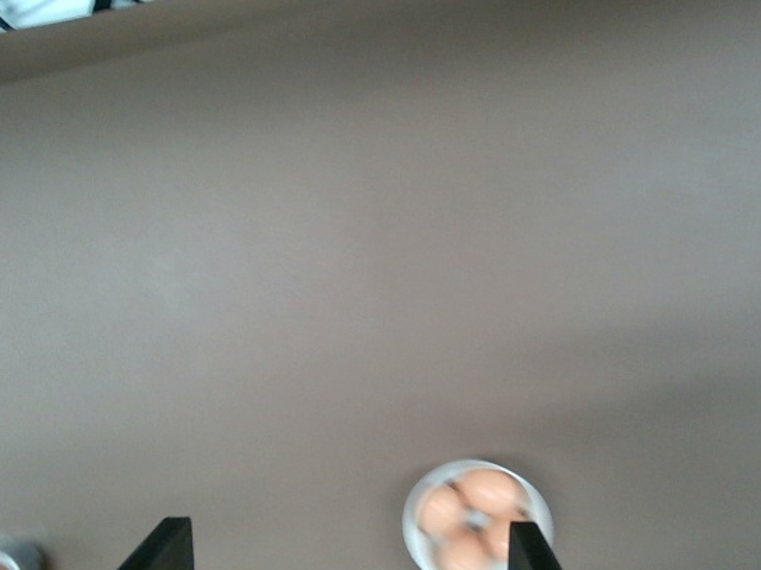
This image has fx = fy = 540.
Looking at the image, how far left or right of the fingertips is the bowl seen at 411,527? Answer: Right by 0.032 metres
The bowl seen at 411,527: still ahead of the fingertips after they advance 0.2 metres in the direction they face? Answer: Yes
